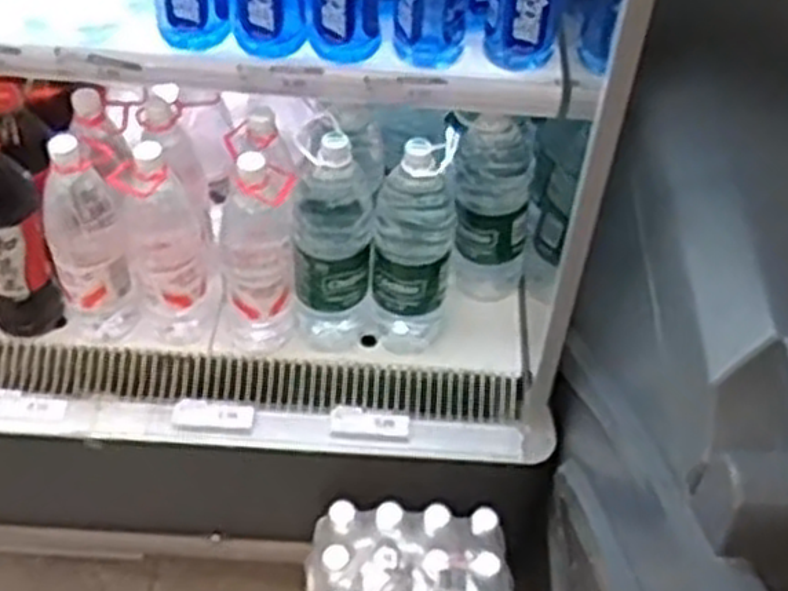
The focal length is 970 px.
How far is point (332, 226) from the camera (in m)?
1.214
